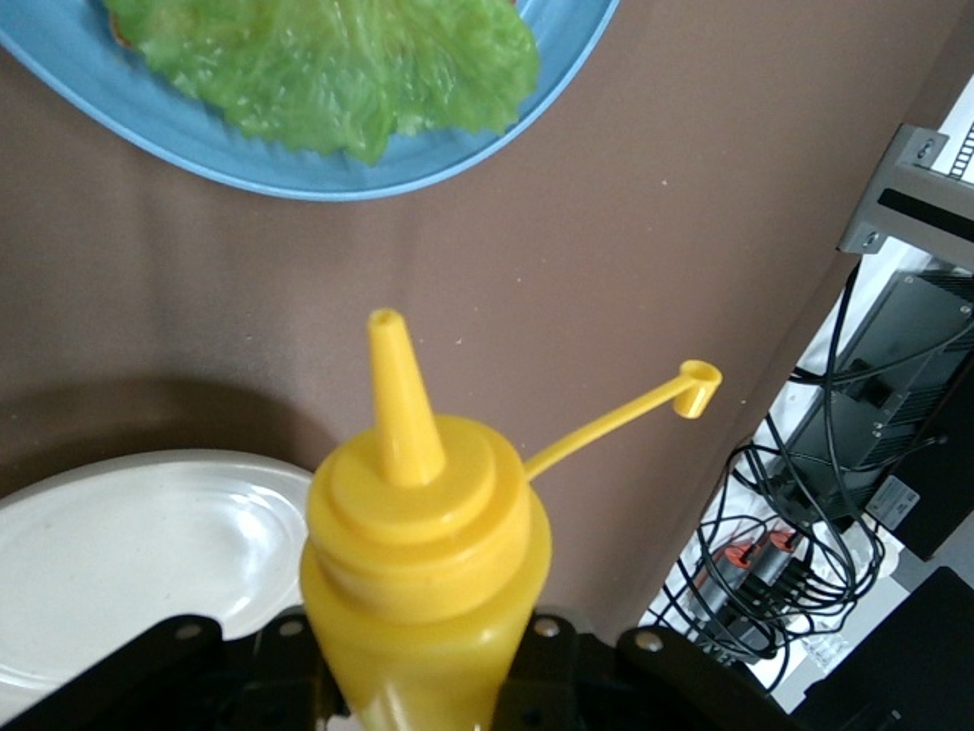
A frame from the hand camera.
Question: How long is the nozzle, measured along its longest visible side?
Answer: 0.030 meters.

